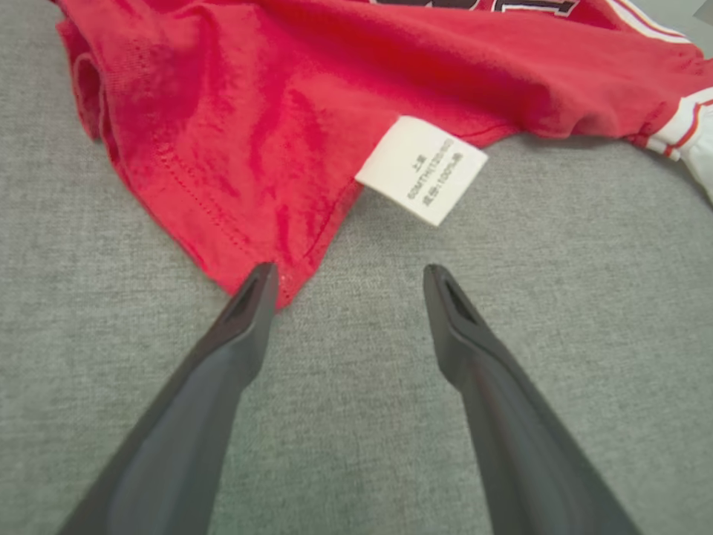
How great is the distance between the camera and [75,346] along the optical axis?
92 mm

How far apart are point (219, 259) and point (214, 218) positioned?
14 millimetres

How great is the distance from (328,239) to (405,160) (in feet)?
0.115

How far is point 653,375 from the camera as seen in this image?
143mm

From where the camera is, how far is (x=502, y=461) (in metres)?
0.062

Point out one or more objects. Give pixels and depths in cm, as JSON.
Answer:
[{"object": "small white tag", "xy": [421, 170], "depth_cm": 10.4}]

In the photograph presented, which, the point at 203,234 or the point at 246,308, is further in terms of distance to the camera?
the point at 203,234

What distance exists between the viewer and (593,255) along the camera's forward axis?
154 mm

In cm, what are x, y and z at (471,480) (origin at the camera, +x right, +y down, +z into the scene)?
(3.5, 6.5, 11.2)

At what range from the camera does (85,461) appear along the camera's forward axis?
86 millimetres

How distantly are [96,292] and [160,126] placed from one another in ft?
0.182

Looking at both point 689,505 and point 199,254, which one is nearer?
point 199,254

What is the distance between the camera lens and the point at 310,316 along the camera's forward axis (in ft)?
0.371

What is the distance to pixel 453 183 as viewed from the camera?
0.101 m

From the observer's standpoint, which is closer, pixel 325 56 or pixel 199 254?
pixel 199 254

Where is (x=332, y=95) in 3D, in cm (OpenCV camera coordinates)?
(-0.9, -6.7, 13.6)

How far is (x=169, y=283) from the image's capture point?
10.4cm

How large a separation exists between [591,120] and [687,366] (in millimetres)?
113
